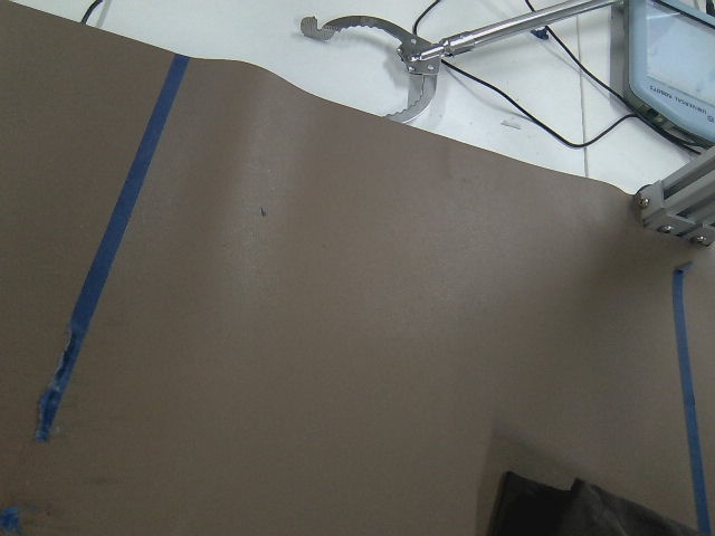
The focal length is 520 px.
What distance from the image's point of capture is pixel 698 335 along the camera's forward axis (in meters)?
0.393

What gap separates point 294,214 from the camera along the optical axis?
335 mm

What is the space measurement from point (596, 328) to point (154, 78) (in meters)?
0.348

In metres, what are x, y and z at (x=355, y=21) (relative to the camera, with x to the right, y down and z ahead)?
(-0.002, -0.258, 0.537)

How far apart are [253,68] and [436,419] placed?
26.9 centimetres

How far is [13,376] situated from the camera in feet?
0.846

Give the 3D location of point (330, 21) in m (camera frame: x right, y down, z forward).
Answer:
(-0.028, -0.254, 0.529)

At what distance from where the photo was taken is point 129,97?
1.097 ft

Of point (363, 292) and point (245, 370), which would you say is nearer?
point (245, 370)

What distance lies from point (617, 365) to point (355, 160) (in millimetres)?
232

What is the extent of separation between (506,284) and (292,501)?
0.199 m

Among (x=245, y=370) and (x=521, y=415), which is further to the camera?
(x=521, y=415)

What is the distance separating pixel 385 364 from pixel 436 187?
0.454ft

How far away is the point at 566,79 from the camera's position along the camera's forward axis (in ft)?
2.042

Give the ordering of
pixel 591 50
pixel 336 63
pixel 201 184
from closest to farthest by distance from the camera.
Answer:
pixel 201 184 → pixel 336 63 → pixel 591 50

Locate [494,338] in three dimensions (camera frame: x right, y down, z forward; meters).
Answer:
(0.090, 0.045, 0.343)

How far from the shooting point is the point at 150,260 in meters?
0.299

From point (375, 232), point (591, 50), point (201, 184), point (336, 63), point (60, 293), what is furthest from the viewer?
point (591, 50)

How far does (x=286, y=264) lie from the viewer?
1.054 ft

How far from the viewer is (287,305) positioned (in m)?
0.312

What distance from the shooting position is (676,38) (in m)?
0.664

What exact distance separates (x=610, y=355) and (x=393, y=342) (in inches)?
6.33

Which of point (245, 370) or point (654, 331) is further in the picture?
point (654, 331)
